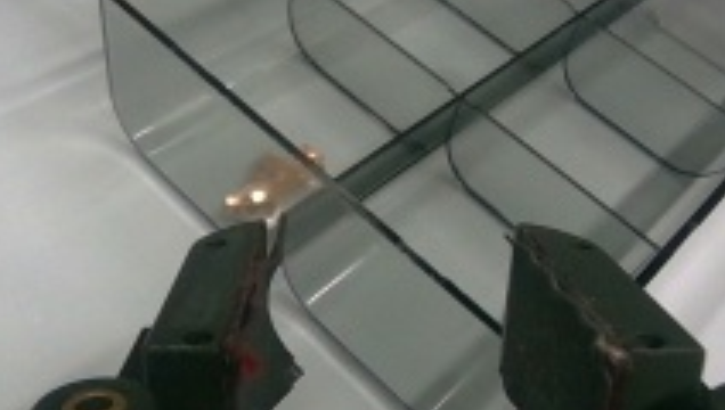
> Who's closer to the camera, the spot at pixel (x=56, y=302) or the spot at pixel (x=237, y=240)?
spot at pixel (x=237, y=240)
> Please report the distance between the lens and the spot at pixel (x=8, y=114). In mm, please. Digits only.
187
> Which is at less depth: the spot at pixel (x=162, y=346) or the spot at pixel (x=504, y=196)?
spot at pixel (x=162, y=346)
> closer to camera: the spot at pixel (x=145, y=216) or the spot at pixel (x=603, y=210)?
spot at pixel (x=145, y=216)
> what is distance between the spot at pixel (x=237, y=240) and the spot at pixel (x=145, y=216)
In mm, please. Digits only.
105
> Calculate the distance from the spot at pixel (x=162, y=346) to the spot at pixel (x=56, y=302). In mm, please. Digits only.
107
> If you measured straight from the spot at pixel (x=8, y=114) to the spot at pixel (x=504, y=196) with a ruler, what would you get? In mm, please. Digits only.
132
